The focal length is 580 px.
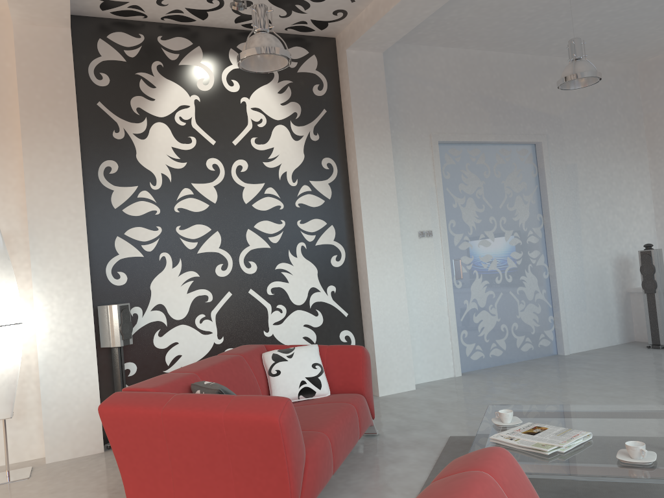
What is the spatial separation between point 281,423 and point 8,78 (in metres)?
3.71

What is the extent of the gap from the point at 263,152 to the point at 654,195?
17.0ft

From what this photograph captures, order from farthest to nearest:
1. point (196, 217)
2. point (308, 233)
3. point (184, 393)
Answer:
point (308, 233) → point (196, 217) → point (184, 393)

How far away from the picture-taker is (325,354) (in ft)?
13.2

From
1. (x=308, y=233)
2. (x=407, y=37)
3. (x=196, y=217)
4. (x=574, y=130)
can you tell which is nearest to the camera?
(x=196, y=217)

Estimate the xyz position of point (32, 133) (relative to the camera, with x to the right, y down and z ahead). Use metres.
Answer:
(-2.27, -0.87, 4.35)

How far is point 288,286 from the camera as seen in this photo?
5.30 metres

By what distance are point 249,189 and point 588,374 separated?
365 centimetres

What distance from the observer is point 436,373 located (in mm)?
5881

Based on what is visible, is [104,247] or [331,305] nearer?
[104,247]

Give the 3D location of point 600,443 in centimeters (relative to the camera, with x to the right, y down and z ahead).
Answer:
(127, 92, 272)

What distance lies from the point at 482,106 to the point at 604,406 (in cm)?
393

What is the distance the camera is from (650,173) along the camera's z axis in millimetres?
7372

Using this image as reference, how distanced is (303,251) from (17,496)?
2.89 metres

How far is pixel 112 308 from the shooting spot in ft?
14.6

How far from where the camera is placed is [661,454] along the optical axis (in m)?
2.51

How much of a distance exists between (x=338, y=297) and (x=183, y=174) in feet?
5.99

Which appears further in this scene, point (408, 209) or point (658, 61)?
point (658, 61)

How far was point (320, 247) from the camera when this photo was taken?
546 cm

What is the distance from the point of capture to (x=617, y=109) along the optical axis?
23.7ft

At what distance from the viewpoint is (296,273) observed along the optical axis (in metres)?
5.34

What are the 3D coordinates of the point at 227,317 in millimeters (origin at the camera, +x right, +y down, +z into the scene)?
(-920, 601, 5050)

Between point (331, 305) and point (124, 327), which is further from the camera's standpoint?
point (331, 305)
